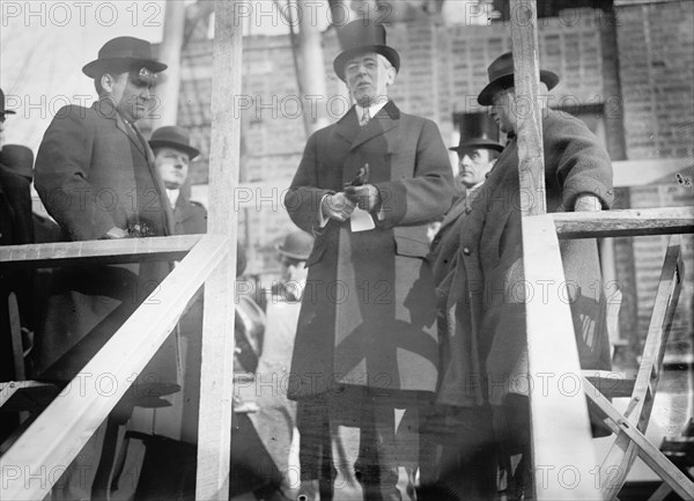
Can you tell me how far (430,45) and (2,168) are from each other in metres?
5.03

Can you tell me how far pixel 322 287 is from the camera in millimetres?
4262

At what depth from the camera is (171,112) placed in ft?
22.2

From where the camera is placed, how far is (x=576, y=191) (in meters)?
3.69

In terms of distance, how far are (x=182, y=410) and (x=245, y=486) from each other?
57 cm

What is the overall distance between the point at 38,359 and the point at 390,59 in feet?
7.48

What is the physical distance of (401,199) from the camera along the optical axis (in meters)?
4.16

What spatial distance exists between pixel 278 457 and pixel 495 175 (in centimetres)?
217

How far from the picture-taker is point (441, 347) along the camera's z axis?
4340 millimetres

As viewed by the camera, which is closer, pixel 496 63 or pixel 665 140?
pixel 496 63

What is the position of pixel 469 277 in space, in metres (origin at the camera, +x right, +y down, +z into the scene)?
(0.59, 0.13, 4.20)

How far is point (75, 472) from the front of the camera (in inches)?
151

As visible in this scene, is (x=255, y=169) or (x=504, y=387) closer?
(x=504, y=387)

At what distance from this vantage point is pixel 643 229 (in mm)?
3229

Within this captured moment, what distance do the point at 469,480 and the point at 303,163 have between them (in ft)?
5.96

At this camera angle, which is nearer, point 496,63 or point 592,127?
point 496,63

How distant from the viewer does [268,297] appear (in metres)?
6.55

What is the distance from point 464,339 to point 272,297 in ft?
7.61

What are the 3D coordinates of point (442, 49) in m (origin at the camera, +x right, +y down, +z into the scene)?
(0.96, -2.02, 8.73)

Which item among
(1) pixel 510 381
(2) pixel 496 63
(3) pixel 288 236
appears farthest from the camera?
(3) pixel 288 236

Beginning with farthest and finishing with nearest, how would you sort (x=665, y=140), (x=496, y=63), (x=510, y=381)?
(x=665, y=140) > (x=496, y=63) > (x=510, y=381)

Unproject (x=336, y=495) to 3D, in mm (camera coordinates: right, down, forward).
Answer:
(-52, 1152, 4082)

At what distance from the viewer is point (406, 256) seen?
4230mm
